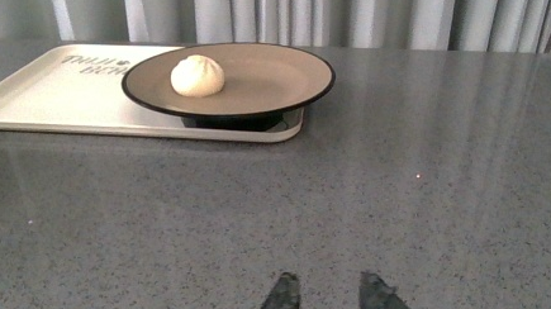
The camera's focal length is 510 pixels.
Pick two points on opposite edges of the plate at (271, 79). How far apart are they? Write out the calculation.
Physical size: about 21.4 cm
Opposite edges: (125, 91), (334, 76)
Size in the image = sqrt((334 - 125)^2 + (91 - 76)^2) = 210 px
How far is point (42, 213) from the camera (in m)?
0.407
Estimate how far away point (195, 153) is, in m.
0.492
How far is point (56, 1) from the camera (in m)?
0.787
